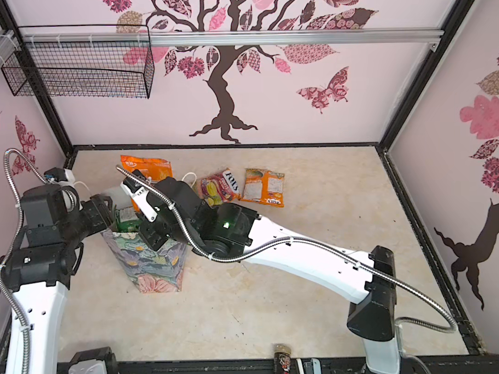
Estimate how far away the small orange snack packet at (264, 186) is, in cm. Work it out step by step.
Actual size ≈ 14.0 cm
Endpoints: (242, 183), (285, 189)
Size in the image = sqrt((285 - 242)^2 + (189 - 183)^2) = 43 px
Focal length ≈ 330 px
Depth = focal length * actual size / size in the image = 330 * 14.0 / 43 = 107.4 cm
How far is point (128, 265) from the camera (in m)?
0.80
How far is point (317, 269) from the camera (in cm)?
47.0
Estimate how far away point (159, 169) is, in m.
0.76
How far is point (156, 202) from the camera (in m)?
0.50
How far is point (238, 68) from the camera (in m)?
1.05
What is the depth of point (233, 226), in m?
0.50
